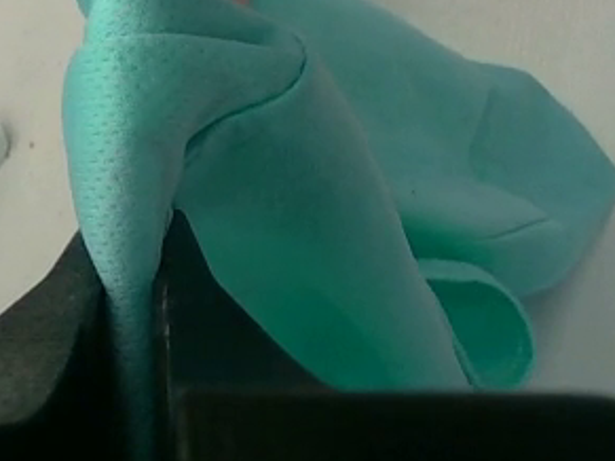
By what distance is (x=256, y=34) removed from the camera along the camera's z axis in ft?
0.435

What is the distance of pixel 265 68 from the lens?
0.134 meters

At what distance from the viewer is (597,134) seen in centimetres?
48.5

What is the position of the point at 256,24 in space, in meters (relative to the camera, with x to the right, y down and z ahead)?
(-0.008, -0.034, 0.132)

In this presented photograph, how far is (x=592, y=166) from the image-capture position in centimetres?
46.8

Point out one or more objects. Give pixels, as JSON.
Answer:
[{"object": "t-shirt", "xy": [334, 166]}]

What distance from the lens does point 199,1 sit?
0.390ft

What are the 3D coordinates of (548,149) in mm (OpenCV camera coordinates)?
(123, -44, 449)

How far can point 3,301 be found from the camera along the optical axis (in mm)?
625

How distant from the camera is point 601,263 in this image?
0.473 meters

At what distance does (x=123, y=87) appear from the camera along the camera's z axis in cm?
10.6
